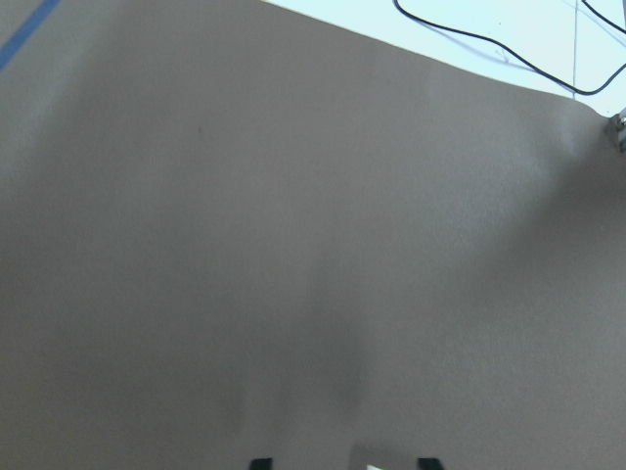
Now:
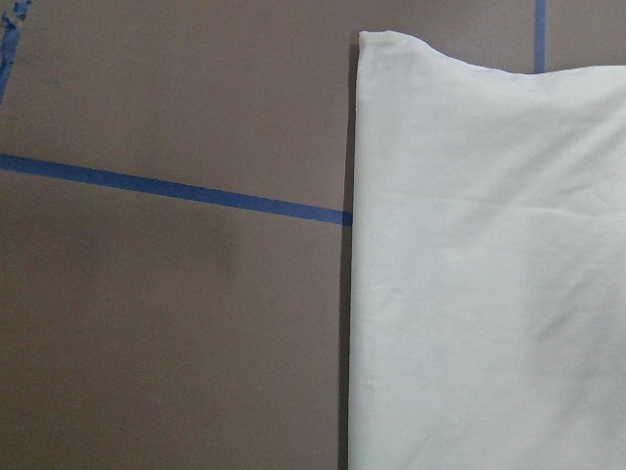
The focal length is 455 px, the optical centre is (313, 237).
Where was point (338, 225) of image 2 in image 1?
out of view
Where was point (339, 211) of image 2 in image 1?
out of view
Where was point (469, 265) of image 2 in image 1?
out of view
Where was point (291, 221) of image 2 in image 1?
out of view
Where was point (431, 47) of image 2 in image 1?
out of view
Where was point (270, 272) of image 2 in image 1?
out of view
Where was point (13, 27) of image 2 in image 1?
out of view
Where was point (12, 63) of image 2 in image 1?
out of view
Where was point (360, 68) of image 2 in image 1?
out of view
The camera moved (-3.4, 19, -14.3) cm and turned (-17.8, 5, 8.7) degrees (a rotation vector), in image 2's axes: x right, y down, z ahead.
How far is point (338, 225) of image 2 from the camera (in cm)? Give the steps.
Same point in image 1: out of view, so can't triangulate
Depth by eye: about 32.6 cm
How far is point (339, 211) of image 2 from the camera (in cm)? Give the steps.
Same point in image 1: out of view, so can't triangulate
Depth by eye: about 32.8 cm
